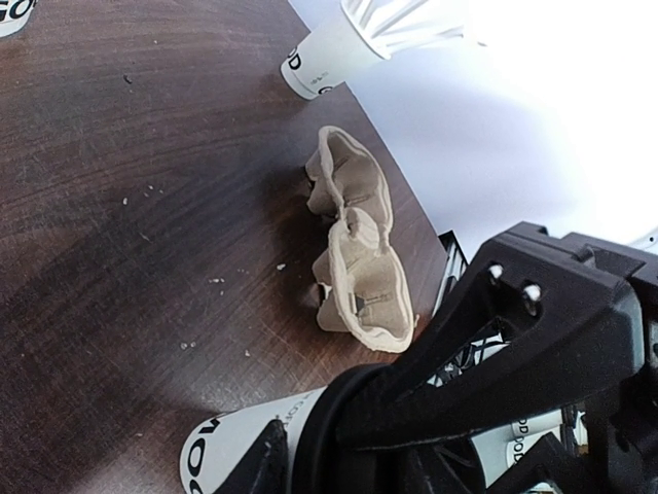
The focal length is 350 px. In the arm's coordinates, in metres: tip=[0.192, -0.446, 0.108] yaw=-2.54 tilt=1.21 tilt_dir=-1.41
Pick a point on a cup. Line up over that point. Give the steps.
Cup: at (336, 50)
Where the gripper would land: (342, 436)
Gap right in the image ≈ 0.031 m
Gap up in the image ≈ 0.363 m
Image right, in the arm's axes = (cos(yaw), sin(yaw)) = (cos(-2.54), sin(-2.54)) = (-0.824, -0.566)
Image up, in the arm's axes = (-sin(yaw), cos(yaw)) = (0.566, -0.824)
Move = gap right × image right + gap up × image up = 0.031 × (-0.824, -0.566) + 0.363 × (0.566, -0.824) = (0.180, -0.317) m
Target = tip + move = (0.192, -0.446) + (0.180, -0.317) = (0.372, -0.763) m
Distance to move = √(0.180² + (-0.317)²) = 0.365 m
Lined up to begin with (within 0.02 m)? 0.365 ≥ 0.02, so no
